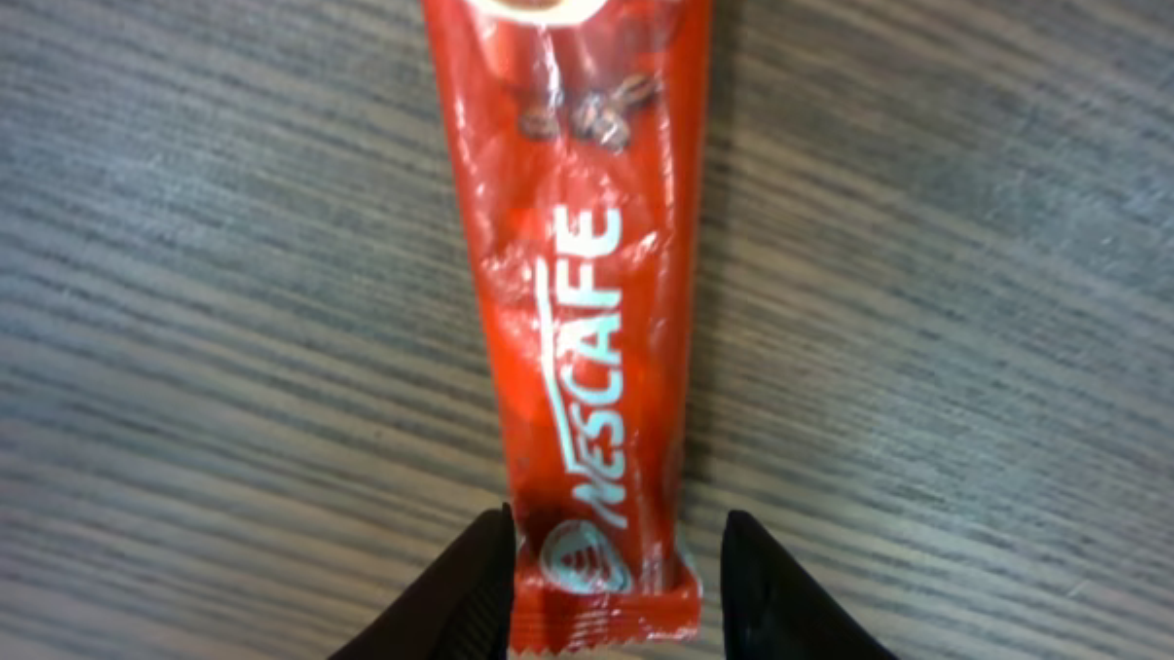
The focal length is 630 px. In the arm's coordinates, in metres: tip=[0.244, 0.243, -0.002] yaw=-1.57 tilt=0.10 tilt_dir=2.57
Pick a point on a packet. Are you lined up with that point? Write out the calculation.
Packet: at (569, 37)
Spot straight below the gripper: (615, 540)
Gap right in the picture ≈ -0.005 m
Gap up in the picture ≈ 0.070 m
Picture right, in the arm's axes = (cos(yaw), sin(yaw)) = (cos(-1.57), sin(-1.57)) = (0.001, -1.000)
Picture up, in the arm's axes = (-sin(yaw), cos(yaw)) = (1.000, 0.001)
Move = gap right × picture right + gap up × picture up = -0.005 × (0.001, -1.000) + 0.070 × (1.000, 0.001) = (0.070, 0.005) m
Target = tip + move = (0.244, 0.243) + (0.070, 0.005) = (0.314, 0.248) m
Length of the move = √(0.070² + 0.005²) = 0.070 m
Lined up (within 0.02 m)? 0.070 ≥ 0.02, so no
